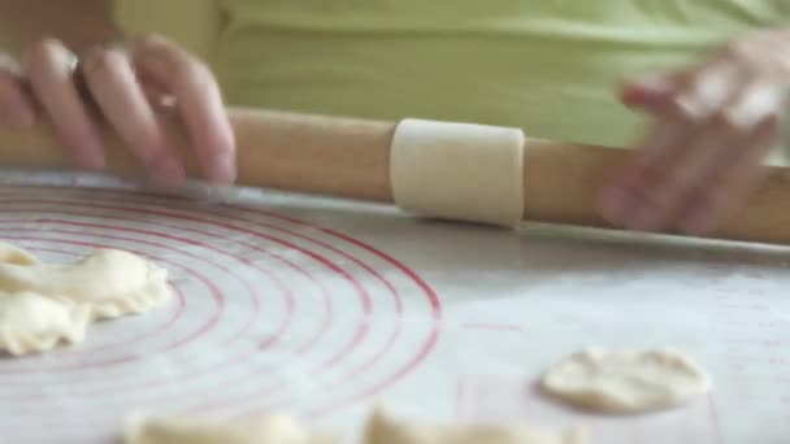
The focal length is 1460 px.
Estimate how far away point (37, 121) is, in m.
0.84
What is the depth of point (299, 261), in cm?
75.9
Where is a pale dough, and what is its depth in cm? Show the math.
Pixel: (626, 381)
Edge pixels: (542, 381), (708, 379)
Size in pixels = √((708 - 542)² + (381 - 379)²) = 166 px
Physical size ≈ 7.3 cm
Distance = focal length · physical size / size in pixels = 1460 · 7.3 / 166 = 64.2 cm
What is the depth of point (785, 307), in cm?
73.2
